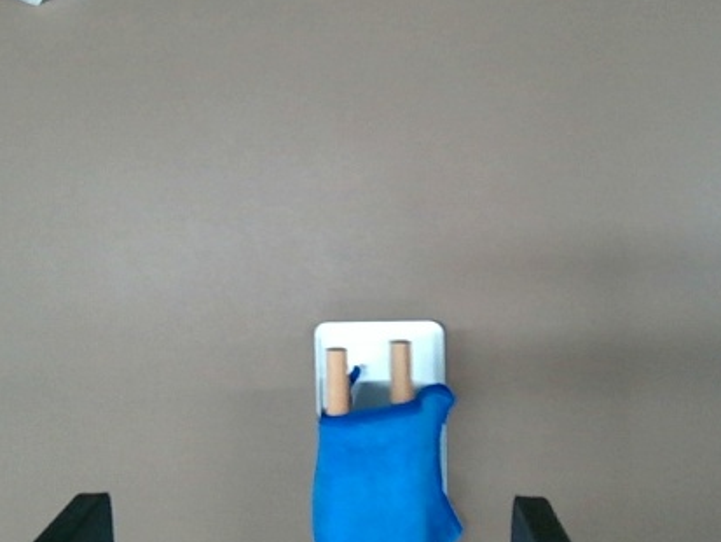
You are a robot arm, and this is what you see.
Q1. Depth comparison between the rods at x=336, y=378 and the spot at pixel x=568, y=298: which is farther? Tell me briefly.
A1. The spot at pixel x=568, y=298 is the farther one.

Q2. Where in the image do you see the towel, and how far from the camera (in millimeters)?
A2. x=381, y=528, 449 millimetres

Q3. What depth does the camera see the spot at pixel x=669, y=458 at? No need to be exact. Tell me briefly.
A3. Roughly 546 millimetres from the viewpoint.

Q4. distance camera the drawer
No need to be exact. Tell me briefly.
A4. I'd need a view that shows the drawer, and this one doesn't.

